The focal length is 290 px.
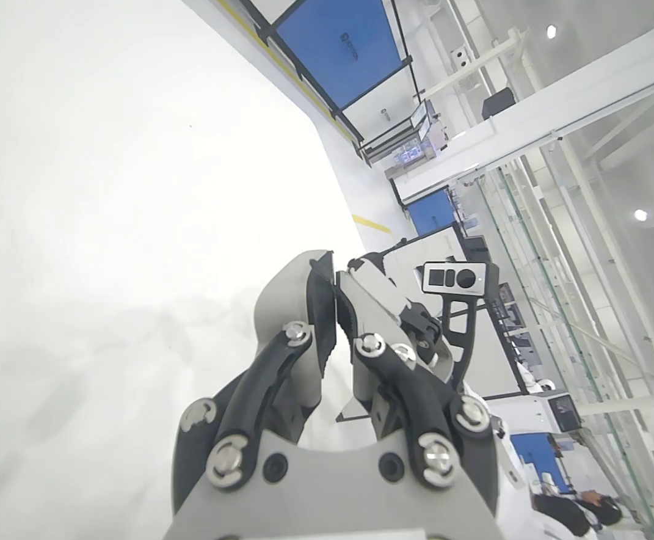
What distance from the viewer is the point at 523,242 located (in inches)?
193.03

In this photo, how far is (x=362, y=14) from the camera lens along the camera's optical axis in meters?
2.174

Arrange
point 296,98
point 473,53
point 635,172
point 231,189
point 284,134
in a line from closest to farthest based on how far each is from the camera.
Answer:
point 231,189
point 284,134
point 296,98
point 635,172
point 473,53

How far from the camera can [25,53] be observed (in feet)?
0.601

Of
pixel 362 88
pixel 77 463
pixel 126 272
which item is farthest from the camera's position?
pixel 362 88

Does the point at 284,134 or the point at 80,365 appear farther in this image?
the point at 284,134

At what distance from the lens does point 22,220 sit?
0.511 feet

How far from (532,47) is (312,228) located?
5883 millimetres

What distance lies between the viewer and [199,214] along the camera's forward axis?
0.879ft

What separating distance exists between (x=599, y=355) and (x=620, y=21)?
4694mm

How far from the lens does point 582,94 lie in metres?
3.046

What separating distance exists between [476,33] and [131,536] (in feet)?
22.339

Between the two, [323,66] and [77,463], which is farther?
[323,66]

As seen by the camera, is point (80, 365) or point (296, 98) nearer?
point (80, 365)

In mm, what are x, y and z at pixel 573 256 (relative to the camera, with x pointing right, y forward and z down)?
(4283, 4631, -247)

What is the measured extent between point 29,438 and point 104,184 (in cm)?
15.9

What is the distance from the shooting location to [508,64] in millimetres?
4254

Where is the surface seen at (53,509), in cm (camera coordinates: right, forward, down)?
(-12.6, 12.4, 11.0)

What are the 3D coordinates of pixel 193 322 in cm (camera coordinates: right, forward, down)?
(-10.5, 22.0, 4.2)

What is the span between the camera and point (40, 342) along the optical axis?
14.4 centimetres

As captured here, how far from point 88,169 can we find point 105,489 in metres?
0.198

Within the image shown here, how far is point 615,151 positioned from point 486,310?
4798mm

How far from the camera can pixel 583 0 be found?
3.146m
